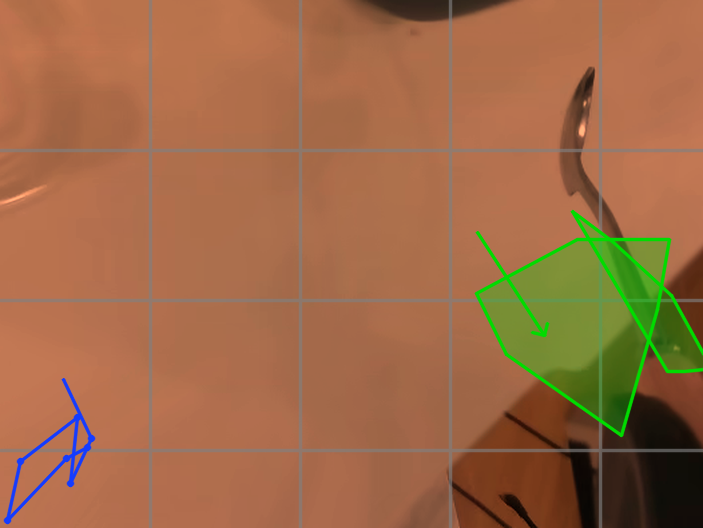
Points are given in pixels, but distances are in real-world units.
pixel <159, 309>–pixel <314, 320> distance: 86mm
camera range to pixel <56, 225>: 295mm
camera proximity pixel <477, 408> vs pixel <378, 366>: pixel <378, 366>
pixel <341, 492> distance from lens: 414mm
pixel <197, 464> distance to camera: 347mm
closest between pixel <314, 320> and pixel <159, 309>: pixel <159, 309>
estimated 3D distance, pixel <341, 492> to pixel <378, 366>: 66mm
